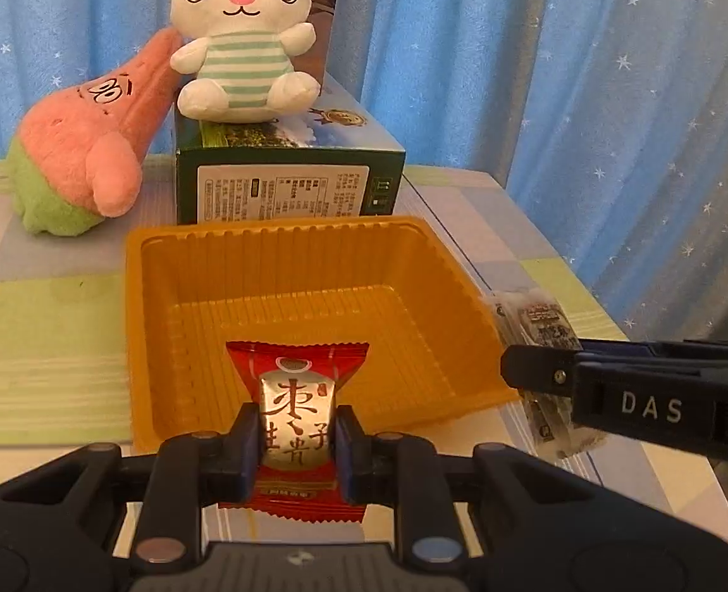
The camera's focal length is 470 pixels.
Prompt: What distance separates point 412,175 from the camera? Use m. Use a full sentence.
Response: Looking through the camera, point 412,175 is about 0.674 m away.

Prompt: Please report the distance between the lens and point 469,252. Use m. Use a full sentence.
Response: In camera coordinates, point 469,252 has a depth of 0.554 m.

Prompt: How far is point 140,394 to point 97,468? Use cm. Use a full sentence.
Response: The Euclidean distance from point 140,394 to point 97,468 measures 18.6 cm.

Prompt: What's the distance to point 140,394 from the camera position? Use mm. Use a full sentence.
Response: The camera sees point 140,394 at a depth of 244 mm.

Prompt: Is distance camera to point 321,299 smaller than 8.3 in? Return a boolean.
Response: false

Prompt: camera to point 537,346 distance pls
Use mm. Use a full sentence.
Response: Measured from the camera, point 537,346 is 204 mm away.

